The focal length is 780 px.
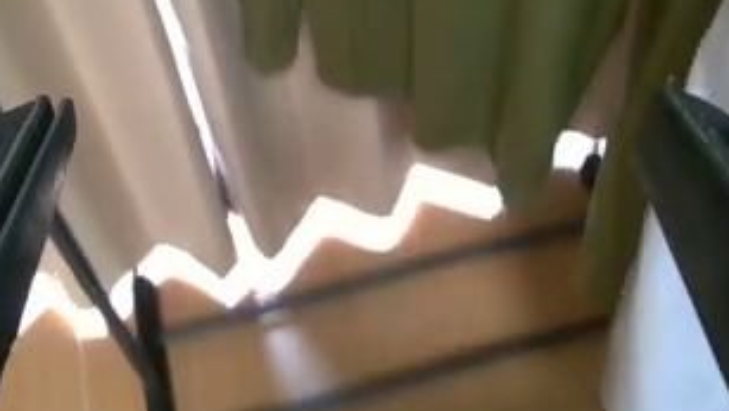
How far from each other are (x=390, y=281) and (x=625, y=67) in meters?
0.610

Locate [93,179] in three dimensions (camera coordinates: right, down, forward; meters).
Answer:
(-0.377, -0.036, 1.046)

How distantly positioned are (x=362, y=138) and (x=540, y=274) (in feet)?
1.221

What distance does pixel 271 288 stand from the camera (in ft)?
4.038

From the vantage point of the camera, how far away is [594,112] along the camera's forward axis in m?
0.786

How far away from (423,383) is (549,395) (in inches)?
6.86

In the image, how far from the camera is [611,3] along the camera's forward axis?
60.8cm

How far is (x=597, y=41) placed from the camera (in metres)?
0.654

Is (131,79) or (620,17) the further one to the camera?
(131,79)

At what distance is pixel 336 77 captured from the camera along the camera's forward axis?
0.878m

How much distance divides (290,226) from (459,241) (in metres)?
0.269

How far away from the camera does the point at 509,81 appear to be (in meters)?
0.728

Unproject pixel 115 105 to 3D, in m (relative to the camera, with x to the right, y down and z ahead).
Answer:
(-0.318, -0.127, 0.954)

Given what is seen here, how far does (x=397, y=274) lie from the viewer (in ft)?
4.046

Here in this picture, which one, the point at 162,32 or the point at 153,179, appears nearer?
the point at 162,32

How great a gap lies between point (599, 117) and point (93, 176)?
660 millimetres

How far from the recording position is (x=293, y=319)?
3.961 feet

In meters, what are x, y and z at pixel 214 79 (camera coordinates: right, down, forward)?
(-0.177, -0.149, 0.894)

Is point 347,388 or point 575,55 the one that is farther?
point 347,388

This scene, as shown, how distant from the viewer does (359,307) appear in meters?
1.215

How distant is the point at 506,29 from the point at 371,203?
21.08 inches
